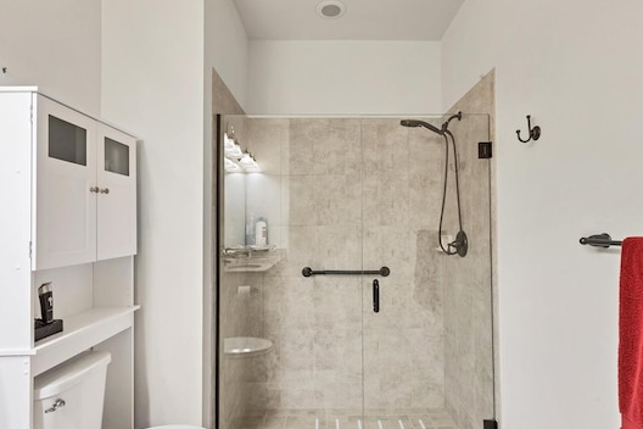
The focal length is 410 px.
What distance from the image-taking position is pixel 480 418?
2.14 metres

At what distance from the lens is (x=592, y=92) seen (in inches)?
52.1

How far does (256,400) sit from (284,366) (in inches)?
10.1

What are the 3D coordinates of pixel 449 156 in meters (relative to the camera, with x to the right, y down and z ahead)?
(0.76, -0.34, 2.43)

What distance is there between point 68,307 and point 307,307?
4.14 ft

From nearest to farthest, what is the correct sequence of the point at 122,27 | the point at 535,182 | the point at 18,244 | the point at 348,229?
the point at 18,244 → the point at 535,182 → the point at 122,27 → the point at 348,229

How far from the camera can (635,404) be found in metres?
0.93

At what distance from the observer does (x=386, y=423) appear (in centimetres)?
238

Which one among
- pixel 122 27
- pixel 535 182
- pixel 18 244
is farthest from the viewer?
pixel 122 27

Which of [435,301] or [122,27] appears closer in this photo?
[122,27]

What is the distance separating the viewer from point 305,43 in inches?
121

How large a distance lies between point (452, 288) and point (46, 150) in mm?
2122

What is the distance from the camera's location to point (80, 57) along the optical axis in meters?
1.84

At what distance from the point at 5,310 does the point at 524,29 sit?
219cm

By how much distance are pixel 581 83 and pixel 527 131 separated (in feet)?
1.23

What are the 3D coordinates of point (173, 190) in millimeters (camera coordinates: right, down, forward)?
(-704, -112, 1953)

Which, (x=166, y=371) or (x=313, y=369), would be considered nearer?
(x=166, y=371)

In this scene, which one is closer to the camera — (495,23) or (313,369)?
(495,23)

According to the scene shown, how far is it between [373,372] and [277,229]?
105 centimetres

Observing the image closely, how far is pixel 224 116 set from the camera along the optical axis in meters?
2.22

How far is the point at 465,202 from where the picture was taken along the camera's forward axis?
92.2 inches

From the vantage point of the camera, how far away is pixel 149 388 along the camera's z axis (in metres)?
1.91

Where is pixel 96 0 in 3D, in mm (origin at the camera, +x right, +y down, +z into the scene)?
(-1064, -1011, 1968)
